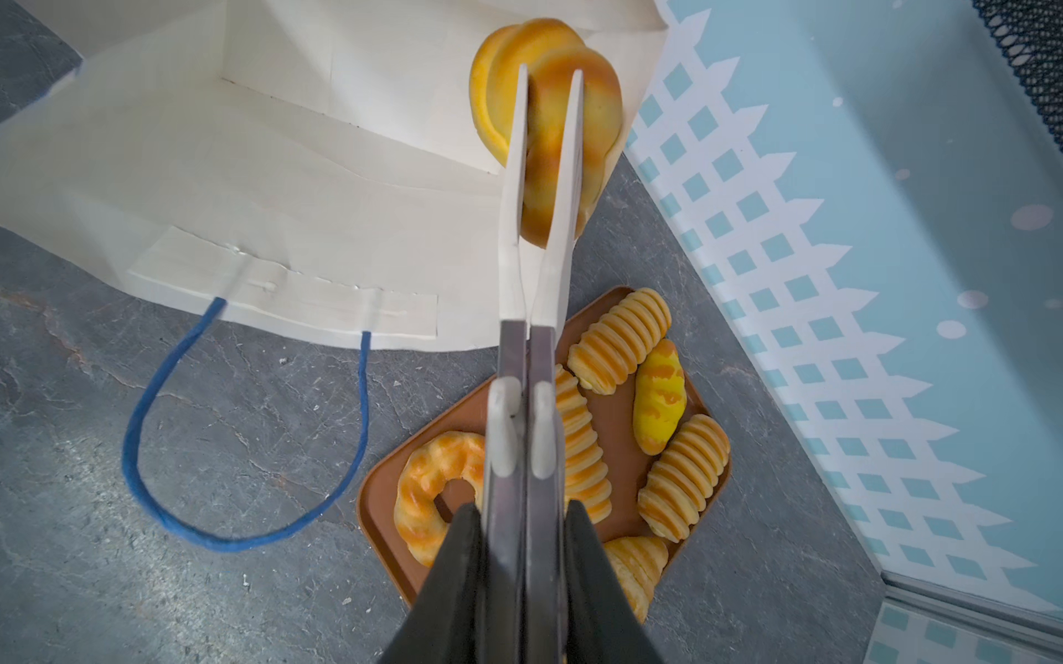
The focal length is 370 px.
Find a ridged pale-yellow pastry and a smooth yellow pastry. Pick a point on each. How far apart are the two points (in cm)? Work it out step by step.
Ridged pale-yellow pastry: at (688, 468), depth ≈ 41.3 cm
Smooth yellow pastry: at (659, 379), depth ≈ 43.0 cm
Difference in the image plane ≈ 9.4 cm
Depth difference = 43.0 - 41.3 = 1.7 cm
Total distance = √(difference in the image plane² + depth difference²) = √(9.4² + 1.7²) = 9.6 cm
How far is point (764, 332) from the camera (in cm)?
55.9
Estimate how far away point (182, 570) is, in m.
0.267
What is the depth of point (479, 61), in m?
0.162
